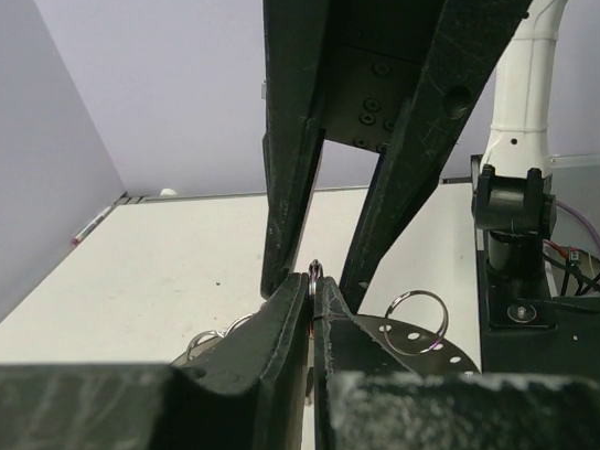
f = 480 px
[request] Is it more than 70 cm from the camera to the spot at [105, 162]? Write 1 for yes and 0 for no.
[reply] 1
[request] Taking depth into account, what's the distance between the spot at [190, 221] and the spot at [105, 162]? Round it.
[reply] 29 cm
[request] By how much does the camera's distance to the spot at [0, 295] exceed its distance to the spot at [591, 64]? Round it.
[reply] 12 cm
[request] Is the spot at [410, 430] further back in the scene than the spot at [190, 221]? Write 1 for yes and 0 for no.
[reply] 0
